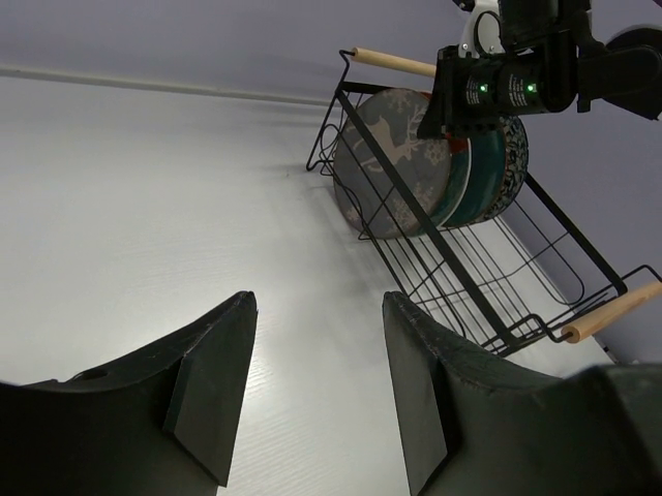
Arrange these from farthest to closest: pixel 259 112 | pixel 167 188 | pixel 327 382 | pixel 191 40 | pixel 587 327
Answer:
1. pixel 259 112
2. pixel 191 40
3. pixel 167 188
4. pixel 327 382
5. pixel 587 327

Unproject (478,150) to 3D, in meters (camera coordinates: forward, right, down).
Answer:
(0.543, 0.195, -0.139)

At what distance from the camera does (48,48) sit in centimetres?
52.9

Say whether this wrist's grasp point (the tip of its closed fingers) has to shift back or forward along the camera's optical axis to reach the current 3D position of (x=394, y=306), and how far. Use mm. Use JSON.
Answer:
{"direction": "back", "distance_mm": 23}

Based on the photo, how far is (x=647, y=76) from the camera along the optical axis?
12.18 inches

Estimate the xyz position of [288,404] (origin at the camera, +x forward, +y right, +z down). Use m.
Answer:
(0.408, -0.046, 0.153)

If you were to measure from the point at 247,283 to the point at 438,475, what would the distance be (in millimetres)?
420

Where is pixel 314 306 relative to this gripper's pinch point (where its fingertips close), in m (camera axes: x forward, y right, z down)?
(0.351, -0.018, 0.049)

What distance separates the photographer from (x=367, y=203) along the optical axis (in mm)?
593

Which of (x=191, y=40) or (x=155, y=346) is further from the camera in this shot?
(x=191, y=40)

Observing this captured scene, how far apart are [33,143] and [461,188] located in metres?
0.53

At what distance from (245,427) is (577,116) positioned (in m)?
0.79

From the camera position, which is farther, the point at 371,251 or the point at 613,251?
the point at 613,251

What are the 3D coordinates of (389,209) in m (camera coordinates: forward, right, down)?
(0.562, 0.077, -0.062)

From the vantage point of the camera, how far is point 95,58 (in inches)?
22.19

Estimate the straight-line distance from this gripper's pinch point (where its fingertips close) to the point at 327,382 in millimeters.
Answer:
318

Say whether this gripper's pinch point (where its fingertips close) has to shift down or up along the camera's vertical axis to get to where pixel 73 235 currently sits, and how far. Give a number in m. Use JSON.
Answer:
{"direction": "up", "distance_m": 0.036}

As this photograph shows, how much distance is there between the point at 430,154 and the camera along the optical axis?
52.2 centimetres

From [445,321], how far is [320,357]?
22.1cm

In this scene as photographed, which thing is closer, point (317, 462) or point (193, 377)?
point (193, 377)

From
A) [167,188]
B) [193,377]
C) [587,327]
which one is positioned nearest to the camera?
[193,377]

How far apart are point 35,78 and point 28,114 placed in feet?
0.27

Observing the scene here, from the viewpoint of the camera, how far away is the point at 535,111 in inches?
14.59

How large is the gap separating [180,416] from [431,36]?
0.93m

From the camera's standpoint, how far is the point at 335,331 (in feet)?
1.61

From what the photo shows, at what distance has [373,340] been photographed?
0.51 m

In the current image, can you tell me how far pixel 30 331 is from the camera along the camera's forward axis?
0.35 m
